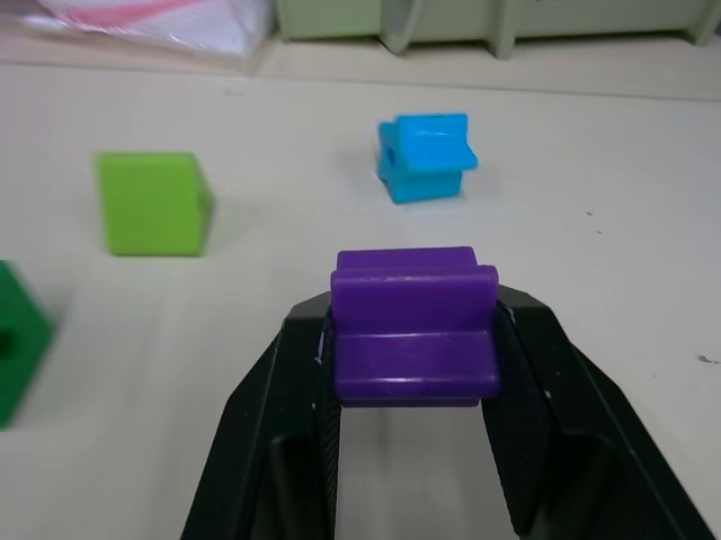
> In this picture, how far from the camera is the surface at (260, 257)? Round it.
15 cm
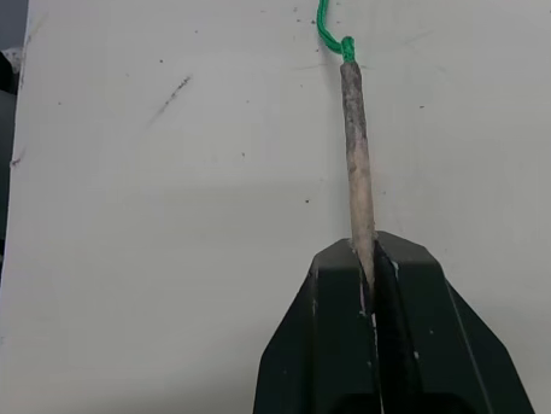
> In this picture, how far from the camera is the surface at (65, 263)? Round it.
12 cm
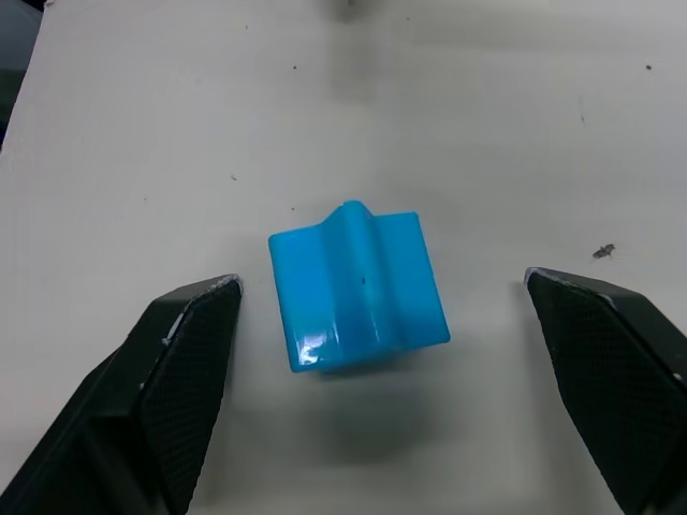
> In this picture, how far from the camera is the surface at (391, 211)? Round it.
11 cm
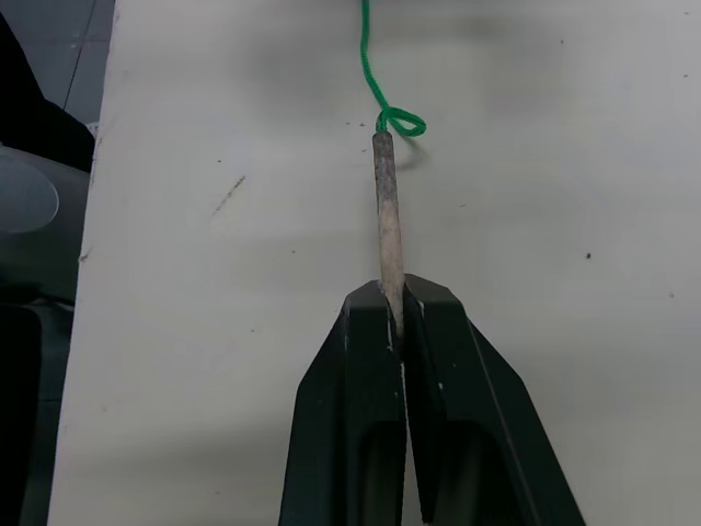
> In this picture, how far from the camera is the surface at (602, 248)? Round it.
13 cm
